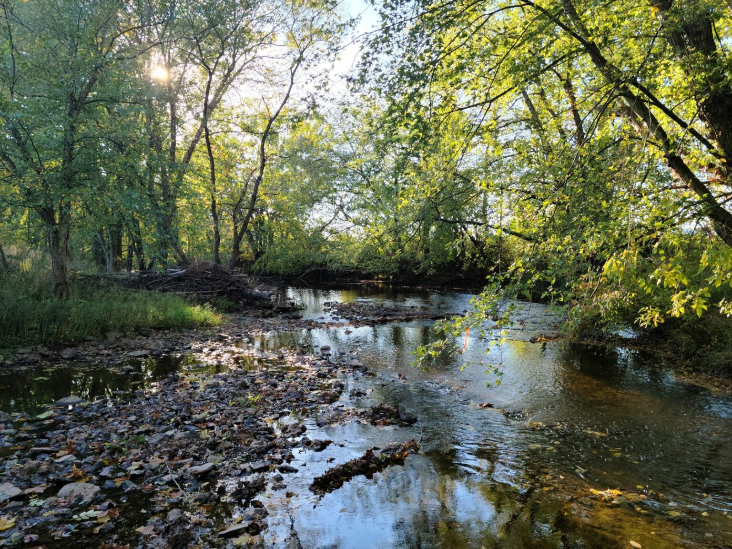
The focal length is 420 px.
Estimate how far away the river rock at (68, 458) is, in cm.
524.6
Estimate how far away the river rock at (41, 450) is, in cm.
541.8
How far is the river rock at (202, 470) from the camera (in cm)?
509.0
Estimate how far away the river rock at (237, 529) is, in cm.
408.2
